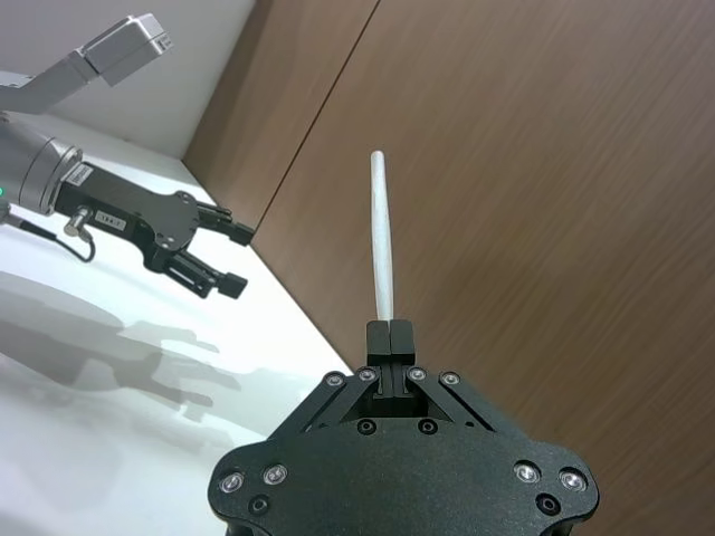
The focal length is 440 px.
Depth reading at pixel column 536, row 420, in cm?
=> 42.5 centimetres
In this picture, how far from the camera is pixel column 431, row 461, in cm?
=> 10.7 centimetres
In this image, which is closer: pixel column 560, row 34 or pixel column 150, row 392?
=> pixel column 150, row 392
how much further back is pixel column 597, row 247 compared to pixel column 143, row 453
Answer in cm.
=> 9.7 centimetres
Is pixel column 575, row 413 more distant from the camera than 27 centimetres?
=> yes
Could you work out the distance between pixel column 560, row 34 and pixel column 143, row 453, in cm?
=> 56.3 centimetres
